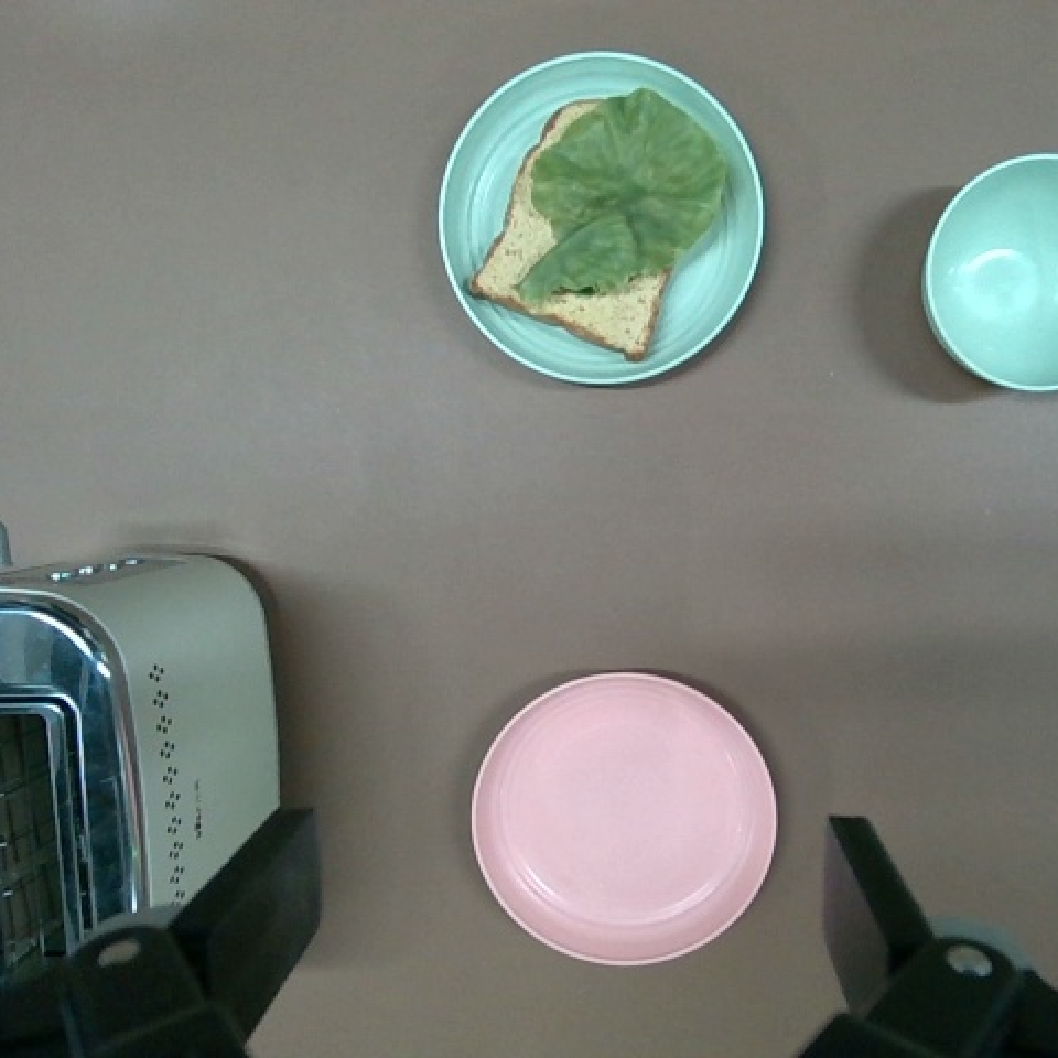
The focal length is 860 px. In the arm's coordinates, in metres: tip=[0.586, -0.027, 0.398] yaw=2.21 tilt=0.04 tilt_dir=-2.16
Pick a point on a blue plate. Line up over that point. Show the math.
Blue plate: pixel (713, 281)
Where the gripper would land: (622, 603)
Gap right in the image: about 0.060 m
Gap up in the image: about 0.203 m
Image right, in the arm's axes = (cos(yaw), sin(yaw)) = (cos(2.21), sin(2.21)) = (-0.597, 0.803)
Image up, in the arm's axes = (-sin(yaw), cos(yaw)) = (-0.803, -0.597)
Move = gap right * image right + gap up * image up = 0.060 * (-0.597, 0.803) + 0.203 * (-0.803, -0.597) = (-0.199, -0.073) m
New position = tip + move = (0.586, -0.027) + (-0.199, -0.073) = (0.387, -0.100) m
Distance to move = sqrt((-0.199)^2 + (-0.073)^2) = 0.212 m
Lined up already (within 0.02 m)? 0.212 >= 0.02, so no
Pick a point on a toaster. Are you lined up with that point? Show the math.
Toaster: pixel (95, 695)
Where the gripper would land: (622, 603)
Gap right in the image: about -0.240 m
Gap up in the image: about -0.017 m
Image right, in the arm's axes = (cos(yaw), sin(yaw)) = (cos(2.21), sin(2.21)) = (-0.597, 0.803)
Image up, in the arm's axes = (-sin(yaw), cos(yaw)) = (-0.803, -0.597)
Move = gap right * image right + gap up * image up = -0.240 * (-0.597, 0.803) + (-0.017) * (-0.803, -0.597) = (0.157, -0.183) m
New position = tip + move = (0.586, -0.027) + (0.157, -0.183) = (0.743, -0.210) m
Distance to move = sqrt(0.157^2 + (-0.183)^2) = 0.241 m
Lined up (within 0.02 m)? 0.241 >= 0.02, so no
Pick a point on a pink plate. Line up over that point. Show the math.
Pink plate: pixel (624, 792)
Where the gripper would land: (622, 603)
Gap right in the image: about -0.001 m
Gap up in the image: about -0.127 m
Image right, in the arm's axes = (cos(yaw), sin(yaw)) = (cos(2.21), sin(2.21)) = (-0.597, 0.803)
Image up, in the arm's axes = (-sin(yaw), cos(yaw)) = (-0.803, -0.597)
Move = gap right * image right + gap up * image up = -0.001 * (-0.597, 0.803) + (-0.127) * (-0.803, -0.597) = (0.103, 0.075) m
New position = tip + move = (0.586, -0.027) + (0.103, 0.075) = (0.689, 0.048) m
Distance to move = sqrt(0.103^2 + 0.075^2) = 0.127 m
Lined up already (within 0.02 m)? 0.127 >= 0.02, so no
